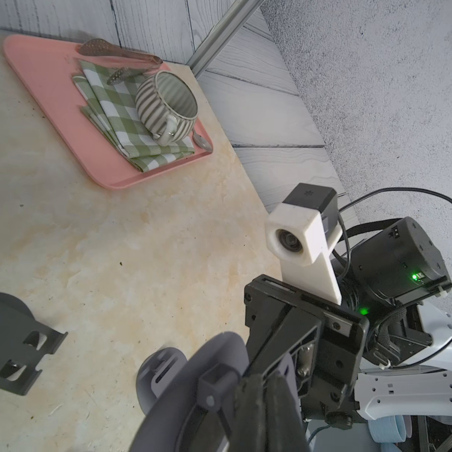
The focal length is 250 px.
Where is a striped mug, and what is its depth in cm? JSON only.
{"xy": [166, 104], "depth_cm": 41.0}
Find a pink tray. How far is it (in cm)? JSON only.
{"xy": [43, 60], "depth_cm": 35.9}
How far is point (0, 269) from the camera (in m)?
0.265
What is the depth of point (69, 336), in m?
0.293
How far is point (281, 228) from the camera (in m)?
0.137
